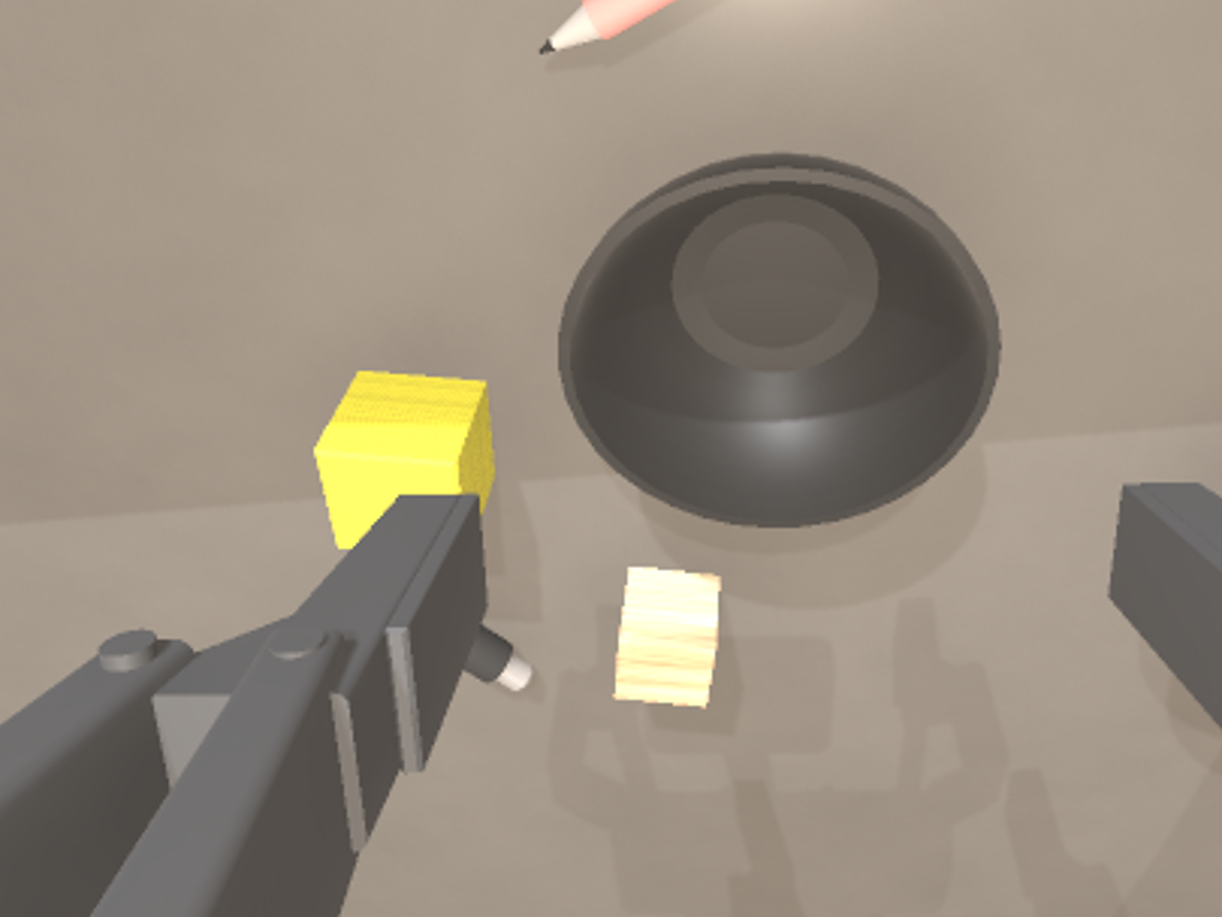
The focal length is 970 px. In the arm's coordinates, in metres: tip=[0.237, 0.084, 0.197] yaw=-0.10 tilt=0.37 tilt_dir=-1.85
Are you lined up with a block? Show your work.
Block: pixel (402, 447)
Spot straight below the gripper: (785, 166)
Offset right in the image ≈ -0.103 m
Offset up in the image ≈ -0.082 m
Image right, in the arm's axes = (cos(yaw), sin(yaw)) = (cos(-0.10), sin(-0.10)) = (0.995, -0.100)
Image up, in the arm's axes = (-sin(yaw), cos(yaw)) = (0.100, 0.995)
Move = offset right * image right + offset up * image up = -0.103 * (0.995, -0.100) + (-0.082) * (0.100, 0.995) = (-0.111, -0.071) m
Target = tip + move = (0.237, 0.084) + (-0.111, -0.071) = (0.126, 0.013) m
Length of the move = sqrt((-0.111)^2 + (-0.071)^2) = 0.132 m
Lined up (within 0.02 m)? 0.132 >= 0.02, so no
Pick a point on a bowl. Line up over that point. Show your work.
Bowl: pixel (779, 342)
Spot straight below the gripper: (785, 166)
Offset right in the image ≈ 0.001 m
Offset up in the image ≈ -0.063 m
Image right, in the arm's axes = (cos(yaw), sin(yaw)) = (cos(-0.10), sin(-0.10)) = (0.995, -0.100)
Image up, in the arm's axes = (-sin(yaw), cos(yaw)) = (0.100, 0.995)
Move = offset right * image right + offset up * image up = 0.001 * (0.995, -0.100) + (-0.063) * (0.100, 0.995) = (-0.005, -0.063) m
Target = tip + move = (0.237, 0.084) + (-0.005, -0.063) = (0.232, 0.021) m
Length of the move = sqrt((-0.005)^2 + (-0.063)^2) = 0.063 m
Lined up already (within 0.02 m)? 0.063 >= 0.02, so no
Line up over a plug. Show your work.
Plug: pixel (496, 662)
Spot straight below the gripper: (785, 166)
Offset right in the image ≈ -0.098 m
Offset up in the image ≈ -0.205 m
Image right, in the arm's axes = (cos(yaw), sin(yaw)) = (cos(-0.10), sin(-0.10)) = (0.995, -0.100)
Image up, in the arm's axes = (-sin(yaw), cos(yaw)) = (0.100, 0.995)
Move = offset right * image right + offset up * image up = -0.098 * (0.995, -0.100) + (-0.205) * (0.100, 0.995) = (-0.118, -0.194) m
Target = tip + move = (0.237, 0.084) + (-0.118, -0.194) = (0.119, -0.110) m
Length of the move = sqrt((-0.118)^2 + (-0.194)^2) = 0.227 m
Lined up already (within 0.02 m)? 0.227 >= 0.02, so no
